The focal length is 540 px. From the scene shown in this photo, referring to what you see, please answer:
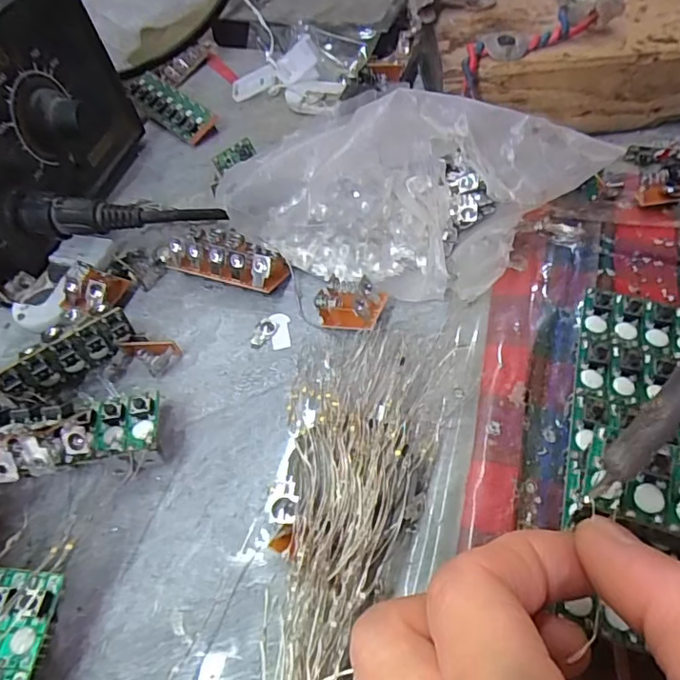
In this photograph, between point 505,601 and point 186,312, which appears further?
point 186,312

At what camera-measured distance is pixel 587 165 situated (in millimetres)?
202

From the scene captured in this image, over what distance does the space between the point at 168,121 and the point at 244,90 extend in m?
0.050

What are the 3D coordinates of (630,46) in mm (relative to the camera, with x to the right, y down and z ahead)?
(133, -135, 247)

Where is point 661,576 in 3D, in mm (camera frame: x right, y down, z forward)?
(60, 44, 100)

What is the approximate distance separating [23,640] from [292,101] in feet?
0.883

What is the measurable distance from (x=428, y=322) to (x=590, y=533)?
10.5cm

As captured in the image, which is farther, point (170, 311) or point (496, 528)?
point (170, 311)

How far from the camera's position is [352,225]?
23.3cm

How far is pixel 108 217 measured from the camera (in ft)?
0.699

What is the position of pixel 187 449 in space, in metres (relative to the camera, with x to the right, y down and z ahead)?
(-0.051, 0.037, 0.180)

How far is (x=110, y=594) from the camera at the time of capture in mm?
153

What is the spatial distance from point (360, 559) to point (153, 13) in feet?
1.100

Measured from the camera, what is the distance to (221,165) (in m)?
0.263

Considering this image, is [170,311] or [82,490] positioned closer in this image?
[82,490]

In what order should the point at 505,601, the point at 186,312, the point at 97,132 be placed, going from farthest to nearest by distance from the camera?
the point at 97,132 > the point at 186,312 > the point at 505,601

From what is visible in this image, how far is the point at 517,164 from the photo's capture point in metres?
0.197

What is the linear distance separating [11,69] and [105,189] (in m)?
0.063

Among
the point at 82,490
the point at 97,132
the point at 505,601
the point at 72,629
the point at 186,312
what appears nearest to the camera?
the point at 505,601

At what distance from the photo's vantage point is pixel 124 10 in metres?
0.320

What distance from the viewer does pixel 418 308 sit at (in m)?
0.211

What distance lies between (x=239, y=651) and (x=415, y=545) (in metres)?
0.056

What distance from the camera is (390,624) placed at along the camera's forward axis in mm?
107
